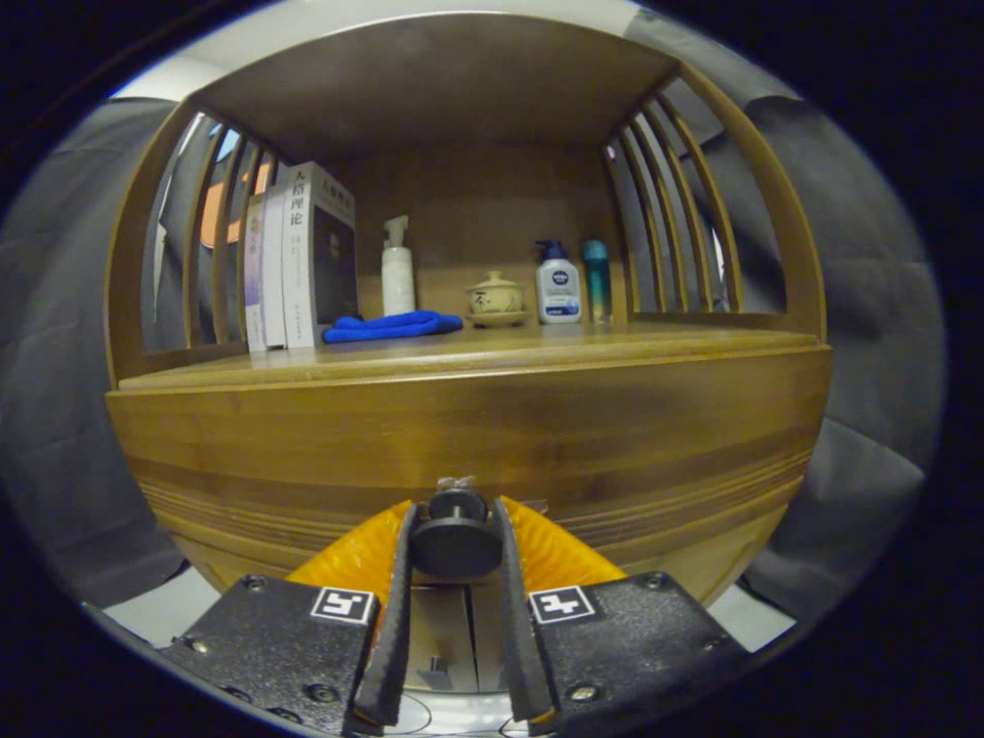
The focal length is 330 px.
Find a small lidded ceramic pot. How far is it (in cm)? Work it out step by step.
Location: (496, 297)
Edge pixels: (468, 300), (523, 296)
Size in the image = sqrt((523 - 468)^2 + (300 - 296)^2) = 55 px
Physical size: about 7.3 cm
Distance = focal length * physical size / size in the image = 330 * 7.3 / 55 = 43.8 cm
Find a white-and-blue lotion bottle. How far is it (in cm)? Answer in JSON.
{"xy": [558, 284], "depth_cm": 43.2}
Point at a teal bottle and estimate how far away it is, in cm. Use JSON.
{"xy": [597, 269], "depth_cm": 43.9}
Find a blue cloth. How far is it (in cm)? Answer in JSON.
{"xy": [393, 326], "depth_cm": 35.3}
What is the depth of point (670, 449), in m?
0.140
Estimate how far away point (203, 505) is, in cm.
15.4
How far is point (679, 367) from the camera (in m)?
0.133
